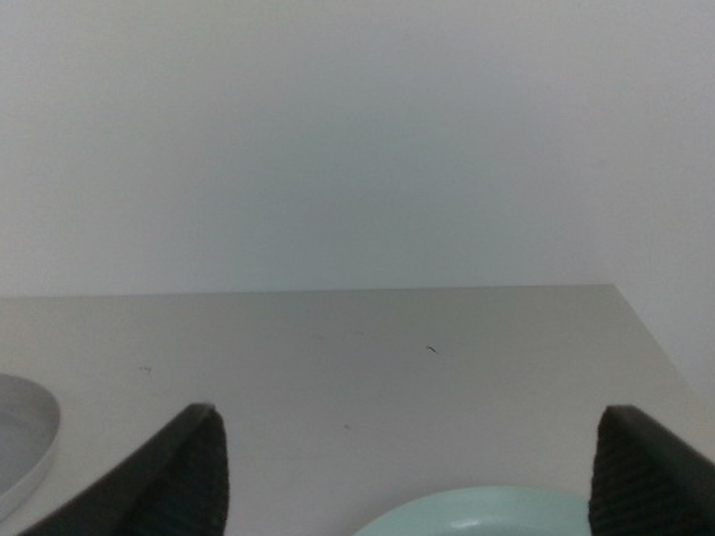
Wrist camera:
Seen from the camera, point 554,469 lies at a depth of 16.7 inches.
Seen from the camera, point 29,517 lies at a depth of 15.6 inches.
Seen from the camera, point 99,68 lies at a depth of 24.0 inches.
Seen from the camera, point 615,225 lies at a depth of 25.4 inches.
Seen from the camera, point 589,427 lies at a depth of 18.0 inches.
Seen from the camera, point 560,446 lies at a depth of 17.4 inches.
